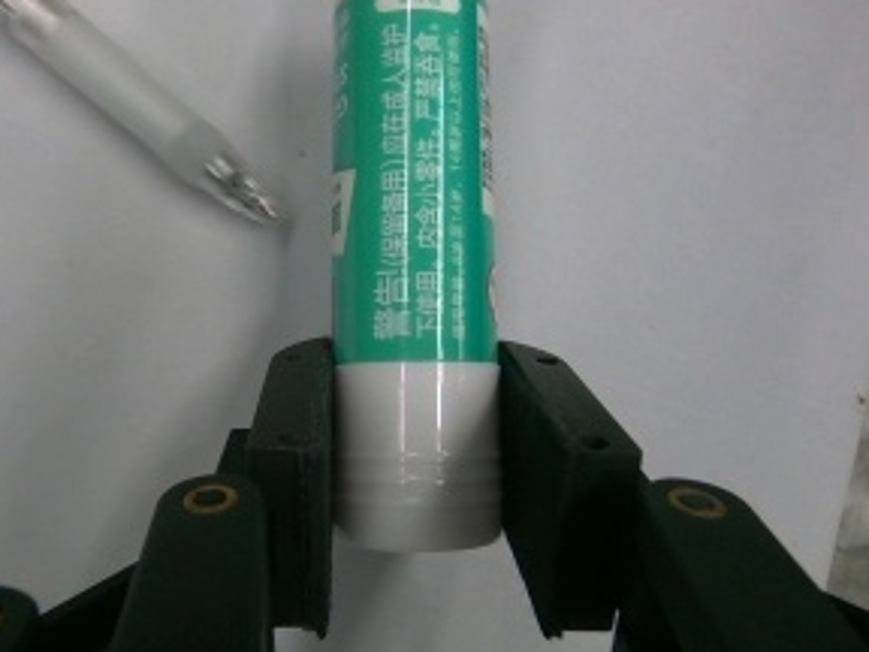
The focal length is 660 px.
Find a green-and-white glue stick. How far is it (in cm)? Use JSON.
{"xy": [414, 339], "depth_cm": 7.9}
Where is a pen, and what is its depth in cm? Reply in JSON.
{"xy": [46, 25], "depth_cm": 12.2}
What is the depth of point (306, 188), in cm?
13.3
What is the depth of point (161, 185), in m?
0.130
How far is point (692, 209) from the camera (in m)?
0.141
